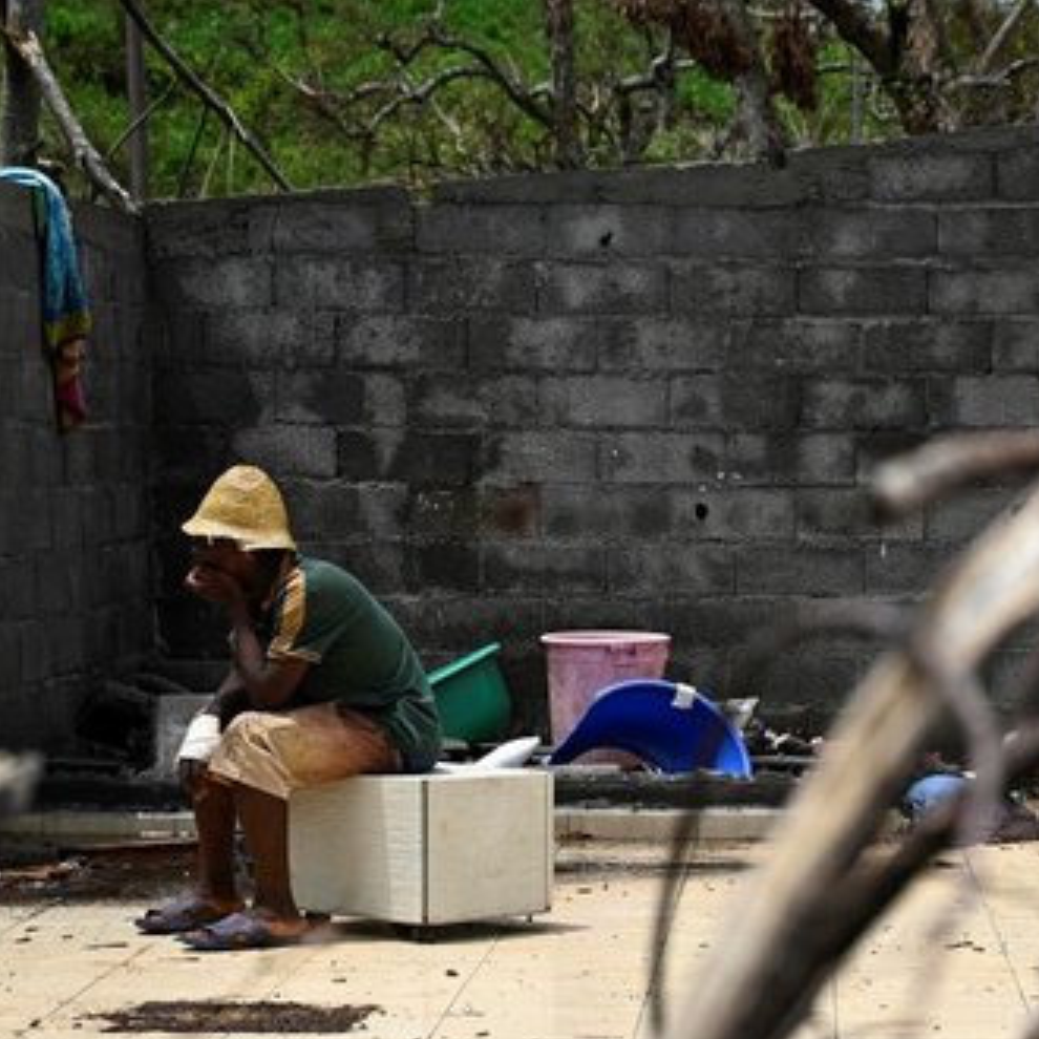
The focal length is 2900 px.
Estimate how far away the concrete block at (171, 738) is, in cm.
1147.7
